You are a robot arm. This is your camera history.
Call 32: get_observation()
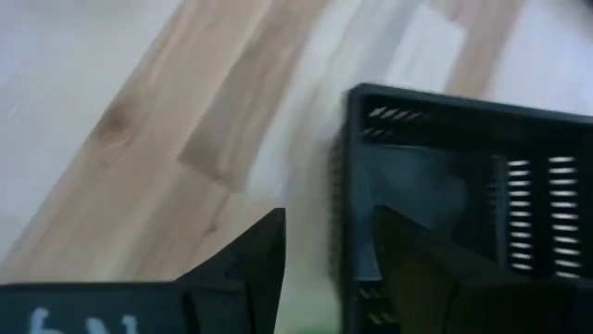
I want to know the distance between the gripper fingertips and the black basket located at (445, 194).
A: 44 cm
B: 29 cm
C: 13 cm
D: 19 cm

C

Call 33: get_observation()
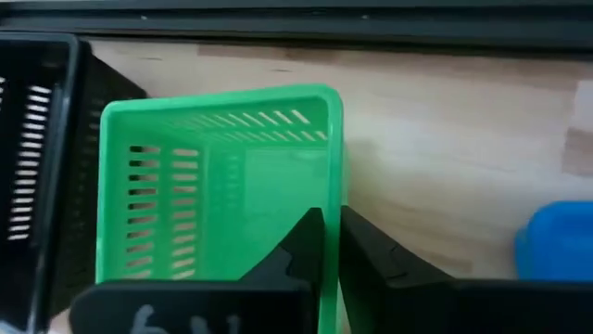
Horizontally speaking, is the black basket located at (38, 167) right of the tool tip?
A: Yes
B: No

B

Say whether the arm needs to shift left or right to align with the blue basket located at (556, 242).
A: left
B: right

B

